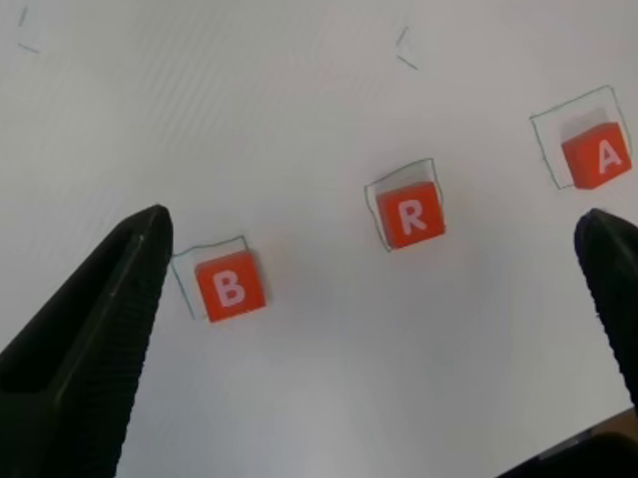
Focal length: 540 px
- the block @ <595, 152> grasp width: 34 millimetres
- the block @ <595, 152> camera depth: 303 millimetres
